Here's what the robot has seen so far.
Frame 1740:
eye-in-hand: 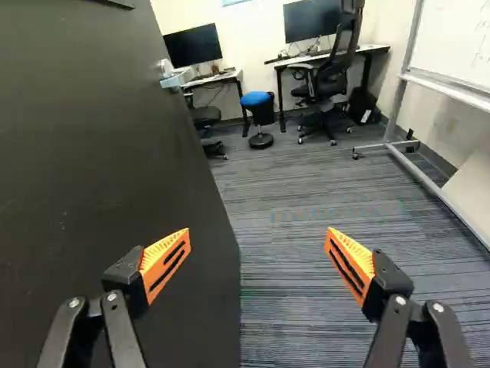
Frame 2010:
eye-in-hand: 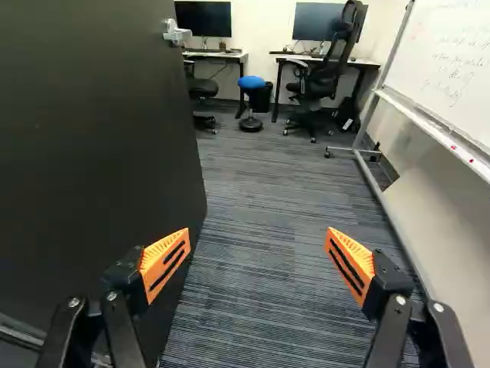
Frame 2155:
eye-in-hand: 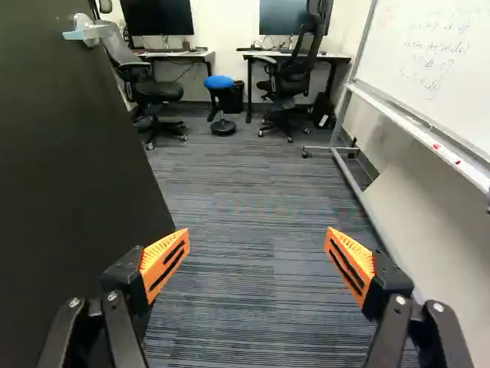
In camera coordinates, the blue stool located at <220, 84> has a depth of 6 feet.
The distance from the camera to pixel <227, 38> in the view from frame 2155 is 8 feet.
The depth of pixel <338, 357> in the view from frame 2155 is 2 feet.
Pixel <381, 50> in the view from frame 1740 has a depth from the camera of 6 feet.
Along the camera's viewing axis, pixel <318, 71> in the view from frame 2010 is 6 feet out.
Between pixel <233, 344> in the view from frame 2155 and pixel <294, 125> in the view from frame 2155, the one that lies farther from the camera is pixel <294, 125> in the view from frame 2155.
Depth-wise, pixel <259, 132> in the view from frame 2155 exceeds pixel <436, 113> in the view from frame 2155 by 5 feet.
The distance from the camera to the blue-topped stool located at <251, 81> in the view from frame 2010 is 7 feet.
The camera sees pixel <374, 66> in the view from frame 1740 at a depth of 7 feet.
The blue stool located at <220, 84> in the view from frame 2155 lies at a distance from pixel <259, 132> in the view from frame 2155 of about 2 feet.
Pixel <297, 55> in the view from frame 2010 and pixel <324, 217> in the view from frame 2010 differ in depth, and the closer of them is pixel <324, 217> in the view from frame 2010.
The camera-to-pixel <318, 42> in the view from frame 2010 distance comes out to 8 feet.
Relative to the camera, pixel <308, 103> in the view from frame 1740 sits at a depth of 7 feet.
